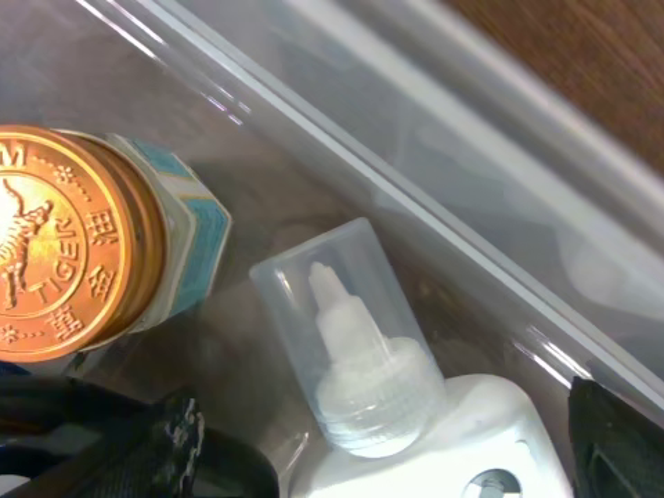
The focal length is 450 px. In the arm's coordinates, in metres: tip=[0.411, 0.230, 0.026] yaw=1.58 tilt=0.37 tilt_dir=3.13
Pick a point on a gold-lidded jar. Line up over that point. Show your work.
Gold-lidded jar: at (46, 227)
Where the gripper would land: (365, 362)
Gap right in the picture ≈ -0.056 m
Gap up in the picture ≈ 0.039 m
Picture right, in the arm's axes = (cos(yaw), sin(yaw)) = (cos(1.58), sin(1.58)) = (-0.009, 1.000)
Picture up, in the arm's axes = (-sin(yaw), cos(yaw)) = (-1.000, -0.009)
Move = gap right × picture right + gap up × picture up = -0.056 × (-0.009, 1.000) + 0.039 × (-1.000, -0.009) = (-0.038, -0.056) m
Goal = tip + move = (0.411, 0.230) + (-0.038, -0.056) = (0.373, 0.174) m
Length of the move = √((-0.038)² + (-0.056)²) = 0.068 m
Lined up before moving (within 0.02 m)? 0.068 ≥ 0.02, so no
